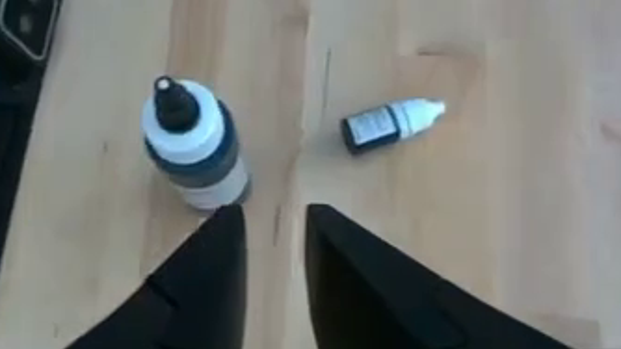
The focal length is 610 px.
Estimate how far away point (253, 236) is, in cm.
28.9
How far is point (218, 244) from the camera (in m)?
0.09
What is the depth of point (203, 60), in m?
0.32
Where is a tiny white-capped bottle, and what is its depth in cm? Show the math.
Pixel: (374, 129)
Edges: (345, 139), (445, 105)
Size in pixels = √((445 − 345)² + (139 − 105)²) = 106 px
Real size ≈ 5.1 cm
Depth = focal length × real size ÷ size in pixels = 610 × 5.1 ÷ 106 = 29.3 cm
